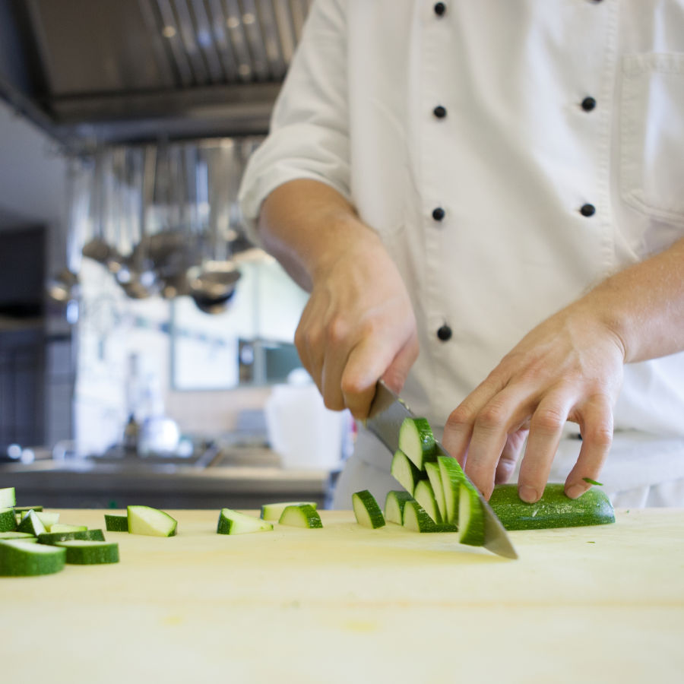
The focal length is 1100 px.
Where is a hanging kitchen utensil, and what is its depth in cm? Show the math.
Position in the image: (218, 262)
Edge pixels: (210, 312), (224, 140)
Span in the image = √((224 - 210)² + (312 - 140)²) = 173 px
Actual span ≈ 43.4 cm
Distance from the camera = focal length · actual span / span in the image = 1100 · 43.4 / 173 = 276.0 cm
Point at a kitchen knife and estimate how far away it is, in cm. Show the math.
Position in the image: (388, 436)
Edge pixels: (373, 400), (516, 556)
Span in the image = √((516 - 373)² + (556 - 400)²) = 212 px
Actual span ≈ 17.8 cm
Distance from the camera = focal length · actual span / span in the image = 1100 · 17.8 / 212 = 92.4 cm
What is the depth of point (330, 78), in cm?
121.7
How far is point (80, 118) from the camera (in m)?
2.300
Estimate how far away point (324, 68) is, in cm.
121.7
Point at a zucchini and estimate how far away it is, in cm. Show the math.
Position in the image: (550, 508)
Edge pixels: (489, 504), (614, 511)
Span in the image = √((614 - 489)² + (511 - 504)²) = 125 px
Actual span ≈ 10.2 cm
Distance from the camera = focal length · actual span / span in the image = 1100 · 10.2 / 125 = 89.8 cm
